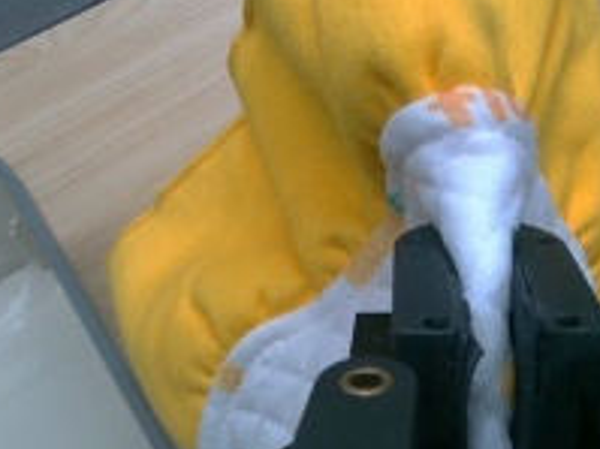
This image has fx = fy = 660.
### I'd like the distance from the camera to pixel x=140, y=19.
Close to 48.4 cm.

### Assess if pixel x=200, y=88 is at a larger distance from the camera than pixel x=468, y=170.
yes

### Please report the distance between the lens and pixel x=94, y=363.
That's 34.4 cm.

### Which object has the greater depth, pixel x=25, y=116 or pixel x=34, y=320?
Pixel x=25, y=116 is farther.

